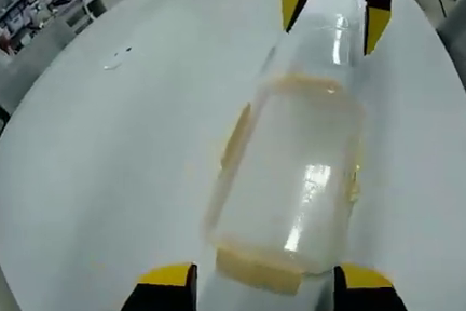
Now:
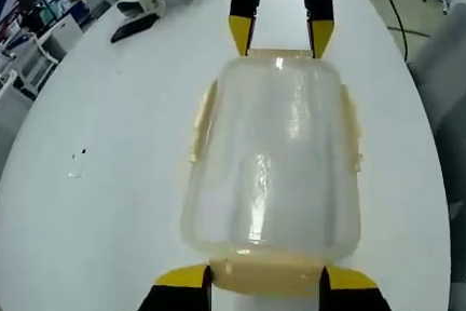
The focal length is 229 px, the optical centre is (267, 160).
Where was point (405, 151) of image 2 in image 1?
[433, 75]
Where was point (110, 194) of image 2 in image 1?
[146, 74]
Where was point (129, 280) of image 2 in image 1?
[137, 140]
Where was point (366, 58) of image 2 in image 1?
[400, 18]
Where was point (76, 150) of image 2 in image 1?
[119, 52]
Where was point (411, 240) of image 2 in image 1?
[446, 139]
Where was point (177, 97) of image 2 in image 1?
[231, 16]
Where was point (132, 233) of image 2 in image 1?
[158, 99]
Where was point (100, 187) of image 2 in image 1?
[138, 70]
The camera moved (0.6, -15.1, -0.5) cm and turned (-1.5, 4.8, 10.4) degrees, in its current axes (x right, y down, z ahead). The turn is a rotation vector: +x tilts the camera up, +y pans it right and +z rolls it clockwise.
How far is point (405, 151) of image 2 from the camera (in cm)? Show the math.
In image 1: (433, 75)
Lens distortion: too large to triangulate
Estimated depth ≈ 26.0 cm
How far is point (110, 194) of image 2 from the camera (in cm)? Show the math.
In image 1: (146, 74)
Lens distortion: too large to triangulate
Estimated depth ≈ 28.0 cm
